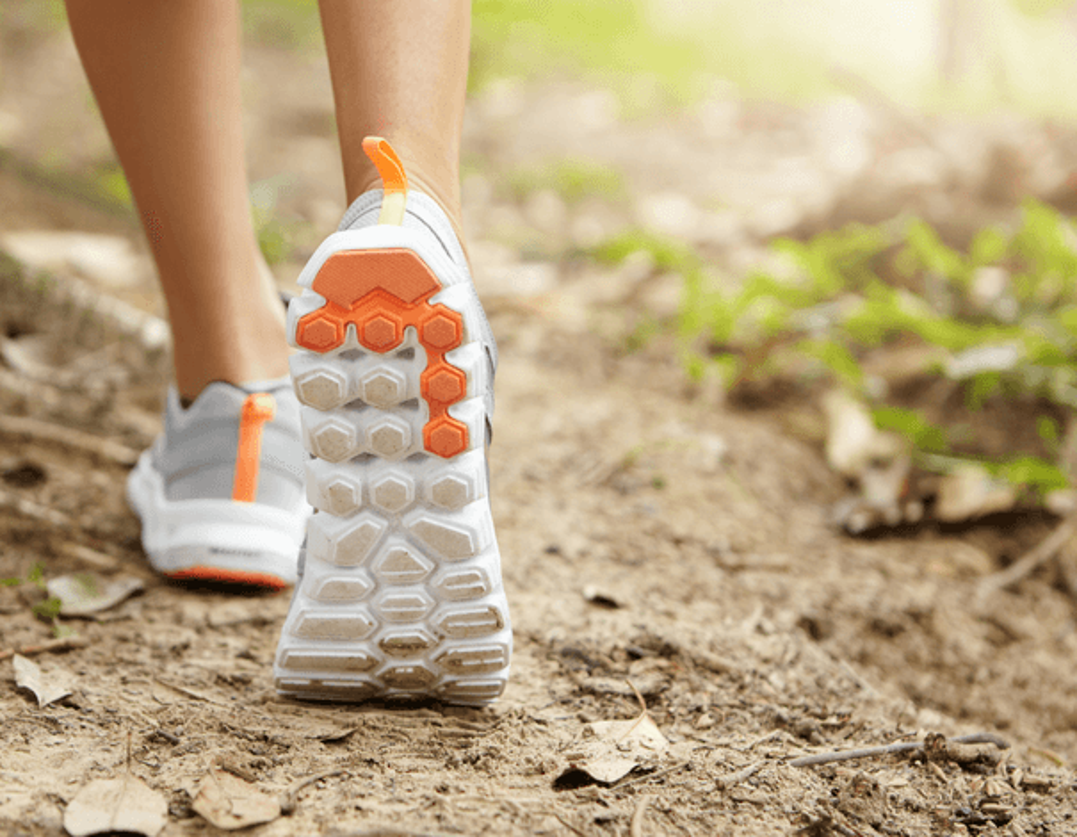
How far is the hexagonal tread lug seen at 326,688 from where the picture was taken? Use centimeters. Digits only.
57.9
How far is the shoe upper seen at 219,446 from where the picture was taken? Use centimeters. Digits only.
71.3
How far is pixel 196,547 from where the picture was taken? Use centimeters. Digits only.
69.2
